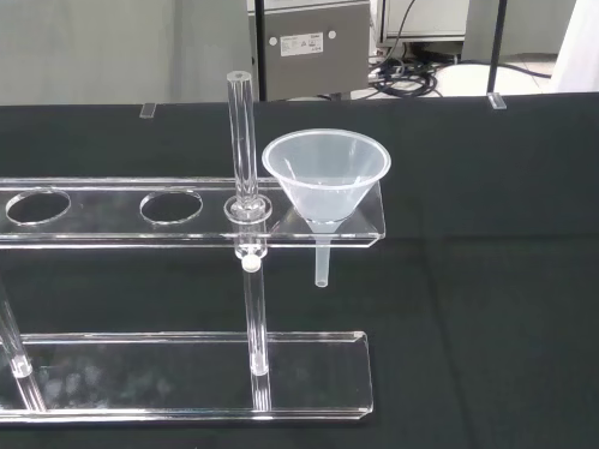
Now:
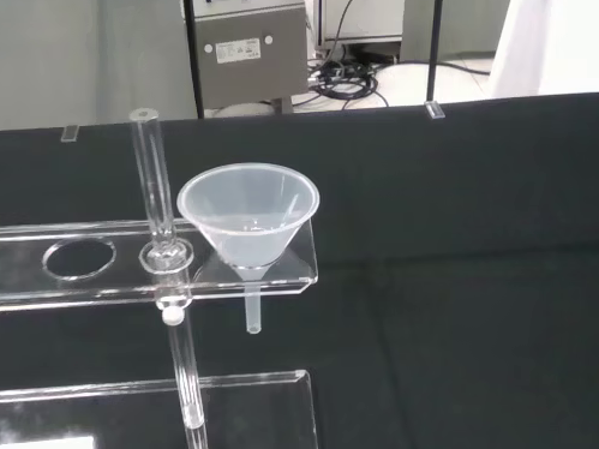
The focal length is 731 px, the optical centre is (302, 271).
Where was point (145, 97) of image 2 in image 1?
[210, 87]
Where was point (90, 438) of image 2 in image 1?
[164, 378]
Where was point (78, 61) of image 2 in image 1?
[153, 47]
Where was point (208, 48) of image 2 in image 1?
[272, 41]
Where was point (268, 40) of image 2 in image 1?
[331, 34]
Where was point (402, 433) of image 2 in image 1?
[452, 393]
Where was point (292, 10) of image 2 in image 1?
[357, 5]
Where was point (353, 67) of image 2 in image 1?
[413, 66]
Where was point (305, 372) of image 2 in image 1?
[363, 333]
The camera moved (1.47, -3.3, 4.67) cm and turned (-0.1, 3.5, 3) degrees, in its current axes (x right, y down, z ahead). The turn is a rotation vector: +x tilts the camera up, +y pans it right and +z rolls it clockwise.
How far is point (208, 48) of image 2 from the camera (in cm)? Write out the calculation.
Match in image 1: (272, 41)
Lens distortion: small
Without the rotation = (272, 41) rotated by (0.1, -3.5, -3) degrees = (215, 42)
Shift in x = 215 - 208 = 7 px, too small to triangulate
Depth ≈ 208.0 cm
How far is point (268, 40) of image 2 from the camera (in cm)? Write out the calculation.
Match in image 1: (331, 34)
Lens distortion: small
Without the rotation = (331, 34) rotated by (0.1, -3.5, -3) degrees = (274, 33)
Shift in y = 33 - 40 = -7 px, too small to triangulate
Depth ≈ 212.6 cm
